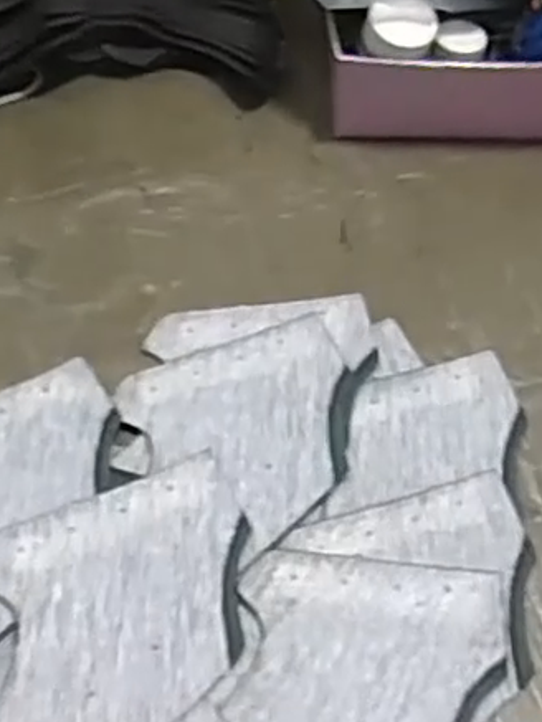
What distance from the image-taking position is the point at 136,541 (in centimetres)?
44.2

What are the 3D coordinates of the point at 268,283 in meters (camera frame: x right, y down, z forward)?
(-0.001, -0.039, 0.530)

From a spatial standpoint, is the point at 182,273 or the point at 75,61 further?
the point at 75,61

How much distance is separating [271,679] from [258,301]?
0.188 metres

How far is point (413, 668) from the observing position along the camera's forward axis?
417mm

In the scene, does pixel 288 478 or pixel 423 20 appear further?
pixel 423 20

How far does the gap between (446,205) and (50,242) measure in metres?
0.210

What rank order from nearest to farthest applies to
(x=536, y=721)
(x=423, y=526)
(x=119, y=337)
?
(x=536, y=721) → (x=423, y=526) → (x=119, y=337)

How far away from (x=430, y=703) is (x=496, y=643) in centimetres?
3.8

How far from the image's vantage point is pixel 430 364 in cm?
50.0

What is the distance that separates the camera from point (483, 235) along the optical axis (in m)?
0.553

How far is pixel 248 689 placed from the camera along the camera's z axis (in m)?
0.409

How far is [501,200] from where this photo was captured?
571 millimetres

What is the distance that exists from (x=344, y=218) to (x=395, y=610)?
215 millimetres

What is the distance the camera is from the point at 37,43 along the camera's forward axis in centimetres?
58.2

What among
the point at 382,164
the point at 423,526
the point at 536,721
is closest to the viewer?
the point at 536,721

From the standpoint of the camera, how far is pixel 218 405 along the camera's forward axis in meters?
0.482

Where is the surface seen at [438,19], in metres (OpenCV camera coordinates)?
(0.087, -0.178, 0.533)

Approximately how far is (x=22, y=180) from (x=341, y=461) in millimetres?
235

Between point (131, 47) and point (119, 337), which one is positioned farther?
point (131, 47)

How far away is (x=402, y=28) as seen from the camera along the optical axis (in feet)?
1.757

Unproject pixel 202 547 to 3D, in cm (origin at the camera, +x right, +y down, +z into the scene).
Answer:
(-2.7, 7.5, 43.9)

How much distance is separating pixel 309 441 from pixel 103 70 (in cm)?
27.7
